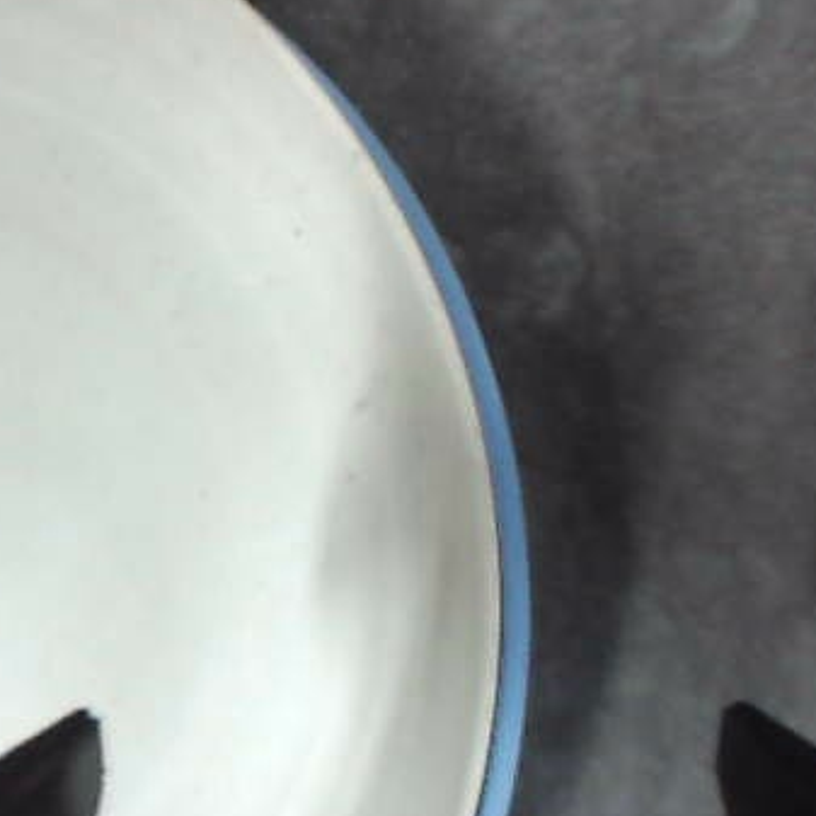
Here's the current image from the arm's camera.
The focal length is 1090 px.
- how far from the white plate at (x=56, y=381) are the gripper tips right now
Give it in centimeters. A rough figure will do.
- 9 cm
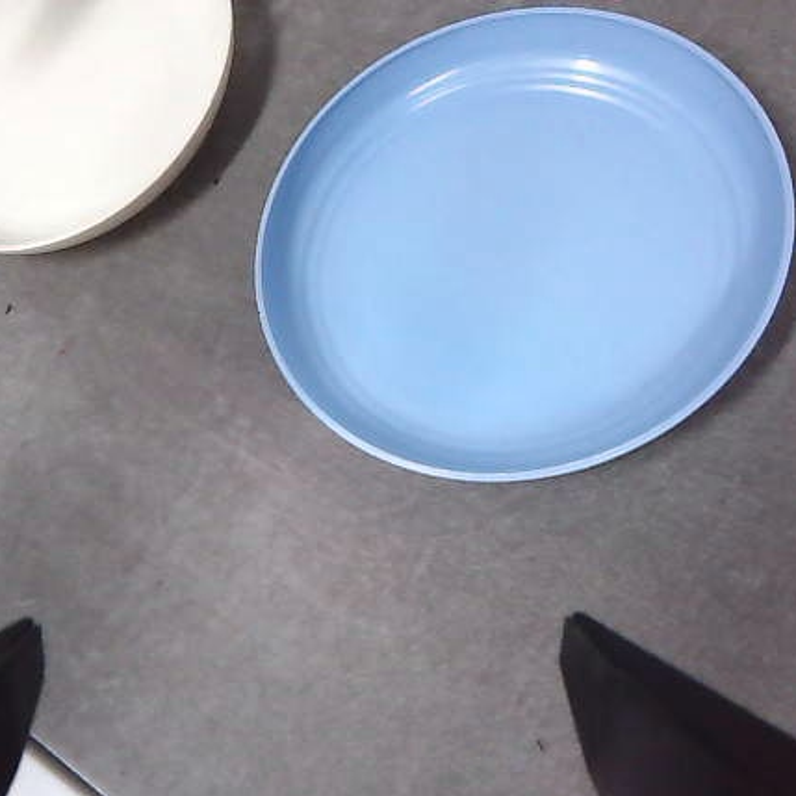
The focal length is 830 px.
- how far from the blue plate at (x=529, y=231) are the gripper tips right now
Give it in centimeters. A rough figure will do.
- 26 cm
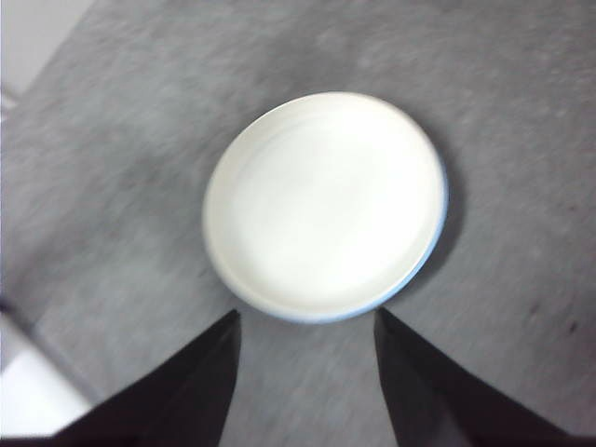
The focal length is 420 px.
- how far from the white plate at (x=326, y=204) are the gripper tips right now
Give it in centimeters. A rough figure will do.
- 25 cm
